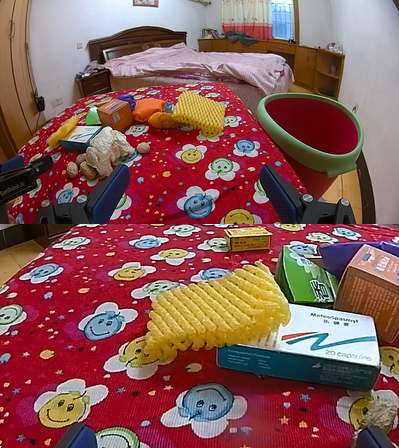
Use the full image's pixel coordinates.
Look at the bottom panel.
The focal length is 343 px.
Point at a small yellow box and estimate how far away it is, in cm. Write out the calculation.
Pixel: (246, 239)
Opposite edges: (226, 241), (270, 238)
Apparent size = √((270 − 226)² + (241 − 238)²) = 44 px
True size ≈ 4.4 cm
Depth = focal length × true size / apparent size = 343 × 4.4 / 44 = 34.3 cm
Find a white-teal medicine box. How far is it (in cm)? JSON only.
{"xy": [311, 346], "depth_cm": 17.9}
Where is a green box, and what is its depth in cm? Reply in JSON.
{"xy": [305, 282], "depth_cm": 23.5}
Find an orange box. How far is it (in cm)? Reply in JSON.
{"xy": [380, 293], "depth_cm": 20.4}
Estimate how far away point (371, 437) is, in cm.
10.2
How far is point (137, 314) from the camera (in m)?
0.230
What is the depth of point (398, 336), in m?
0.224
